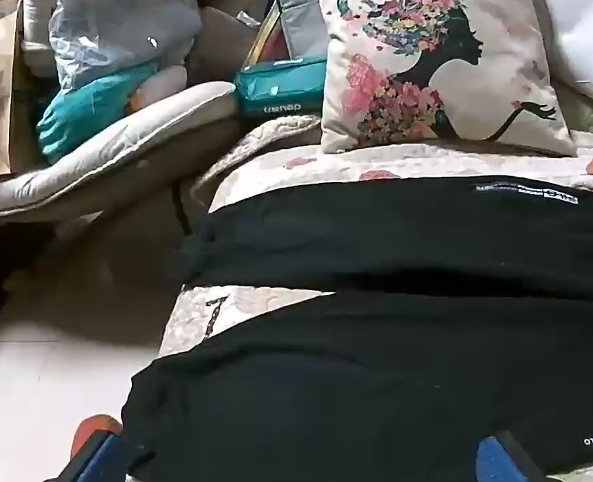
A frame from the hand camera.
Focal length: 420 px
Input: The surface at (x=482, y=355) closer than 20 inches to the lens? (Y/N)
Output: Y
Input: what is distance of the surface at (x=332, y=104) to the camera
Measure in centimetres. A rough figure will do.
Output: Seen from the camera, the surface at (x=332, y=104) lies at a depth of 61 centimetres.
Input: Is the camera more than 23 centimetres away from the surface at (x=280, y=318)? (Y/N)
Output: Y
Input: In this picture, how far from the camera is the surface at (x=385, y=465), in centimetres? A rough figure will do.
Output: Looking through the camera, the surface at (x=385, y=465) is about 23 centimetres away.
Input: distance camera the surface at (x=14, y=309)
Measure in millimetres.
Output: The surface at (x=14, y=309) has a depth from the camera of 1061 millimetres.
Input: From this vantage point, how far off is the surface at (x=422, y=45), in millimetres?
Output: The z-distance from the camera to the surface at (x=422, y=45) is 546 millimetres.
